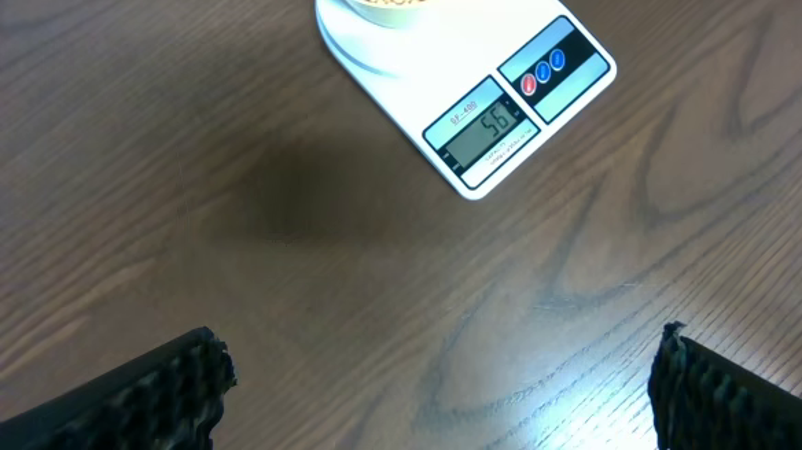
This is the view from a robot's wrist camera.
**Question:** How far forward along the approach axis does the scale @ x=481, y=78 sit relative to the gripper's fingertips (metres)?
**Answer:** The scale @ x=481, y=78 is 0.258 metres ahead.

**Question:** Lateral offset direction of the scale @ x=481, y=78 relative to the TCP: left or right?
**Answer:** Going by the photo, right.

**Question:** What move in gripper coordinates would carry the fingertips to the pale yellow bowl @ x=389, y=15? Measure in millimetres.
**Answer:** The gripper should go 33 millimetres to the left, 55 millimetres up and 229 millimetres forward.

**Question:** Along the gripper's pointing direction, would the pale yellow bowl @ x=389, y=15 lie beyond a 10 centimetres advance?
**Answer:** yes

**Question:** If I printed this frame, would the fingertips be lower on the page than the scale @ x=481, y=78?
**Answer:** Yes.

